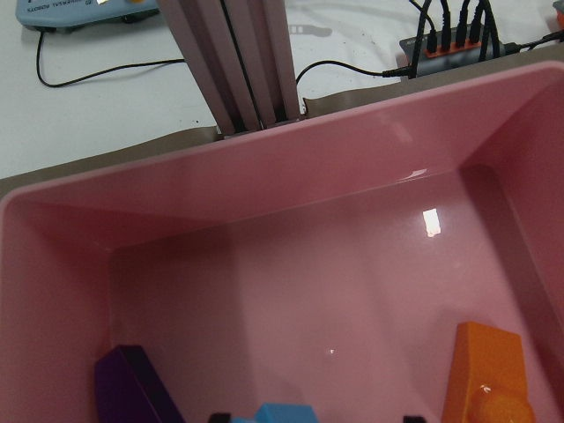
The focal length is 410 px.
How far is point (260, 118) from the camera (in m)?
0.30
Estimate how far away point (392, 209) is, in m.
0.30
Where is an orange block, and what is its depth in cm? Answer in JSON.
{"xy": [486, 392], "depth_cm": 21.6}
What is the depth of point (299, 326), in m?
0.28
